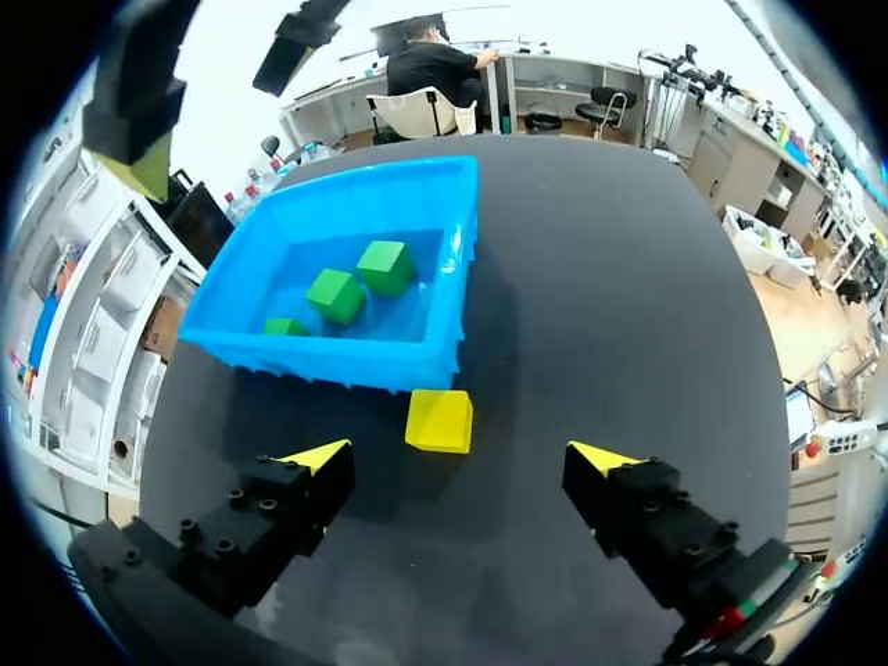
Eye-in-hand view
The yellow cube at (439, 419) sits 14.5 cm from the camera.
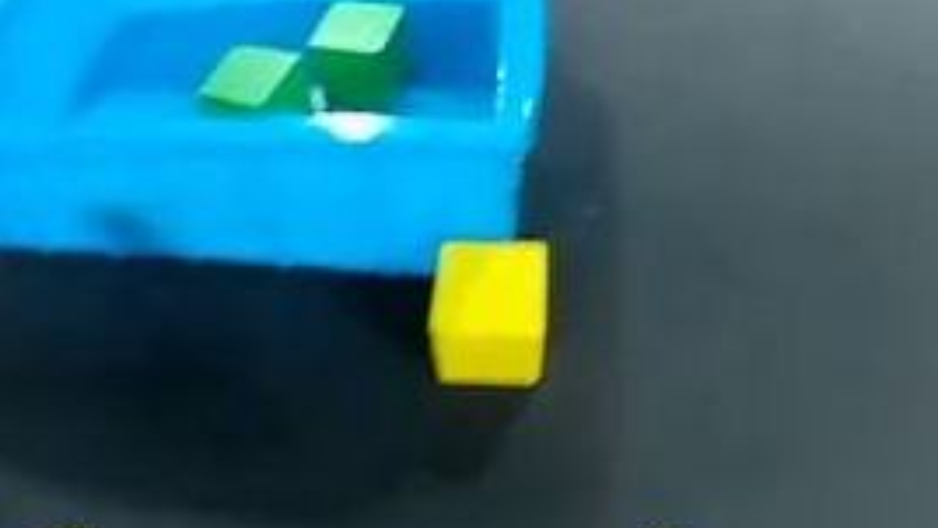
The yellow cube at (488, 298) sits 20.1 cm from the camera.
